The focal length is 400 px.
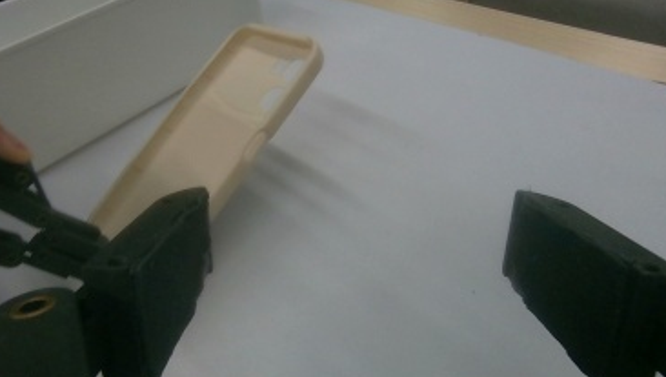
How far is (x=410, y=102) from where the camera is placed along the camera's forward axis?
1.049 ft

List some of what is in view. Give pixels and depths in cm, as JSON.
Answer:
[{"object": "case", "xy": [228, 135], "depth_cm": 23.6}]

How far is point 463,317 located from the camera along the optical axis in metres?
0.20

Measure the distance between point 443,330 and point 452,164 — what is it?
4.56 inches

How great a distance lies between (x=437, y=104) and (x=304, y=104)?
10.7 cm

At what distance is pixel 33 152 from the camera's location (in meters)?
0.29

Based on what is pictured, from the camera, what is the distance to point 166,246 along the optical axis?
7.3 cm

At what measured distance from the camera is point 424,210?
0.25m

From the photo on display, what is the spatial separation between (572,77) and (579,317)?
30.8cm

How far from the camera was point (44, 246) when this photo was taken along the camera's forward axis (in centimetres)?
19.0

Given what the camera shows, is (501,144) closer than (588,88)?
Yes

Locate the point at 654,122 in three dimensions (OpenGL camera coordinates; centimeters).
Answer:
(22.4, 4.6, -28.0)

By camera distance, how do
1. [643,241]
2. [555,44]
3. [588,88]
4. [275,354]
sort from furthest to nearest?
1. [555,44]
2. [588,88]
3. [643,241]
4. [275,354]

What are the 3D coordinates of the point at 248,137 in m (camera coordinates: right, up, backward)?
(-0.049, 0.029, -0.225)

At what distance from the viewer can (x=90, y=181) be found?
29.3cm

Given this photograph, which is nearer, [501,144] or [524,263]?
[524,263]

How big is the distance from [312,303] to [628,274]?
0.17 meters

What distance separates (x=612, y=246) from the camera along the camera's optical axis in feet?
0.24
